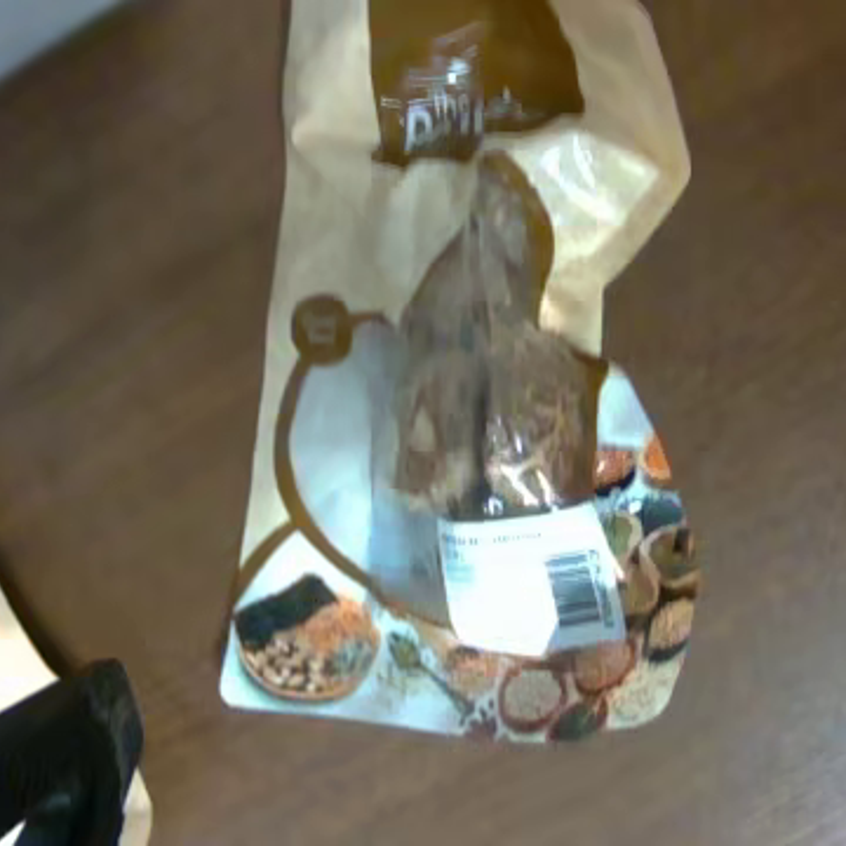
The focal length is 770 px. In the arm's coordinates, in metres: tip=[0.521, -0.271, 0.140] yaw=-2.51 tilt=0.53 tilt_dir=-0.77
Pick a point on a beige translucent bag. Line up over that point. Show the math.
Beige translucent bag: at (478, 106)
Where the gripper would land: (556, 593)
Gap right in the picture ≈ -0.020 m
Gap up in the picture ≈ 0.130 m
Picture right, in the arm's axes = (cos(yaw), sin(yaw)) = (cos(-2.51), sin(-2.51)) = (-0.807, -0.590)
Picture up, in the arm's axes = (-sin(yaw), cos(yaw)) = (0.590, -0.807)
Move = gap right · picture right + gap up · picture up = -0.020 · (-0.807, -0.590) + 0.130 · (0.590, -0.807) = (0.093, -0.093) m
New position = tip + move = (0.521, -0.271) + (0.093, -0.093) = (0.614, -0.364) m
Length of the move = √(0.093² + (-0.093)²) = 0.132 m
Already lined up (within 0.02 m)? 0.132 ≥ 0.02, so no
